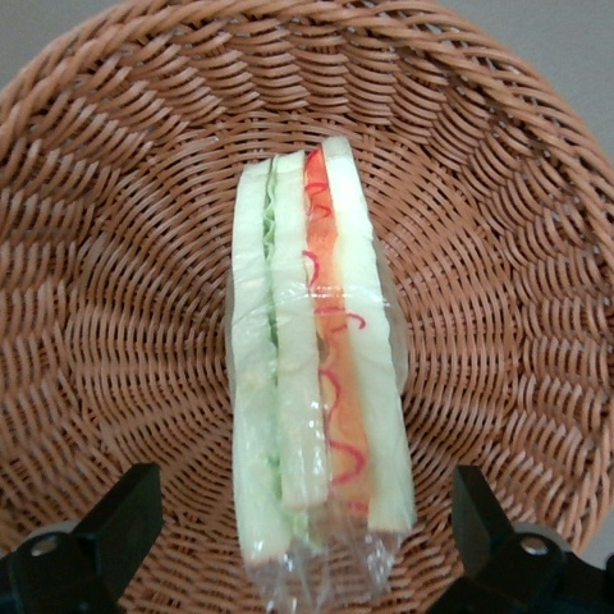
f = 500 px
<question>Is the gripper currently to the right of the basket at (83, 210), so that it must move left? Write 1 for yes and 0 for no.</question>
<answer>1</answer>
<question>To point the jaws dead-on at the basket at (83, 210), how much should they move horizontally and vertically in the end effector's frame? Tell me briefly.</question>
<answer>Move 10.8 centimetres to the left and 8.8 centimetres up.</answer>
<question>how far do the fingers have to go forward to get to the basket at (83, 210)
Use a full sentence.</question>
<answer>Moving straight along its axis, the tool tip reaches the level of the basket at (83, 210) after 7.8 centimetres.</answer>
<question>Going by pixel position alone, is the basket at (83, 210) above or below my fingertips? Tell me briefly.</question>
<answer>The basket at (83, 210) appears above the fingertips in the picture.</answer>
